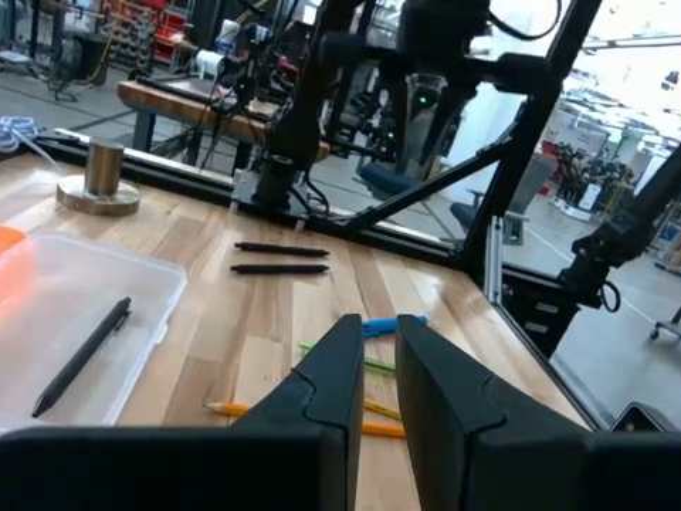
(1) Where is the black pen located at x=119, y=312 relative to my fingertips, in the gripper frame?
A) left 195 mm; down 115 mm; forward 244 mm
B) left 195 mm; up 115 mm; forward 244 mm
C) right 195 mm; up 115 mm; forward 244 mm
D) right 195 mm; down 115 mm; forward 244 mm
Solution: A
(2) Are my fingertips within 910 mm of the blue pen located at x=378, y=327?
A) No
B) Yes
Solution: B
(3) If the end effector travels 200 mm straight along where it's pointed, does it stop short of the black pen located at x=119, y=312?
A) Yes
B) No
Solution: A
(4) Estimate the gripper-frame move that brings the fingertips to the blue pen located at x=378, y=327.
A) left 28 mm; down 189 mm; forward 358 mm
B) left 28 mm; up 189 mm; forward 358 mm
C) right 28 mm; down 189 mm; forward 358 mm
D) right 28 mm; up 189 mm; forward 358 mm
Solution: C
